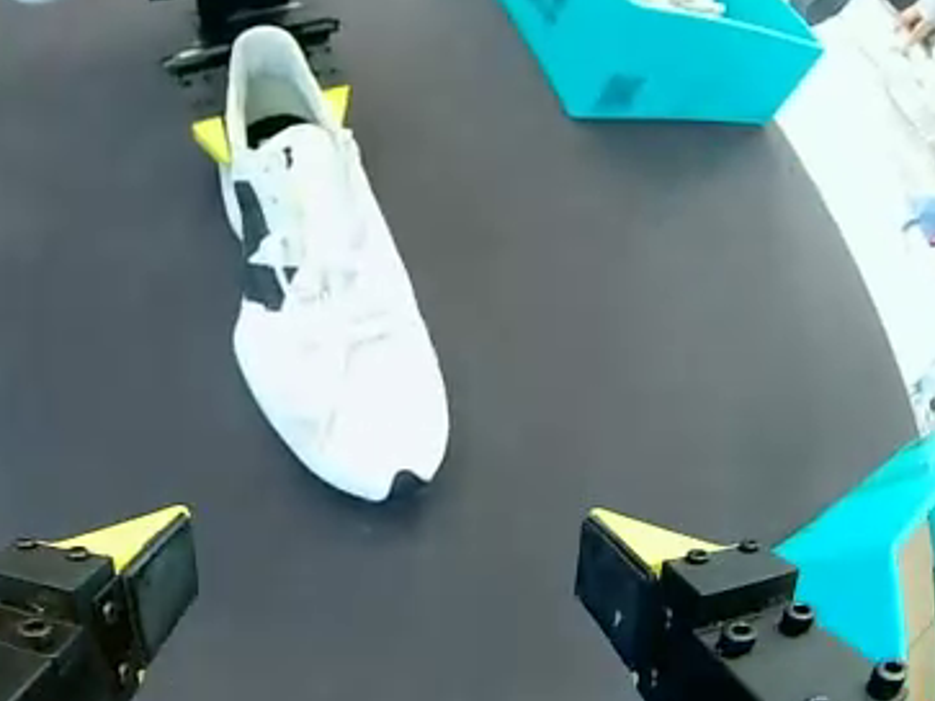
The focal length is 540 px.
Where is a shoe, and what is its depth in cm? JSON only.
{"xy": [333, 344], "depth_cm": 27.5}
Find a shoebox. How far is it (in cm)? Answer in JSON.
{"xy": [619, 55], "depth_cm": 38.6}
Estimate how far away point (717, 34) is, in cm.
36.8
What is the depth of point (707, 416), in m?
0.356
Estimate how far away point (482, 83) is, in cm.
46.4
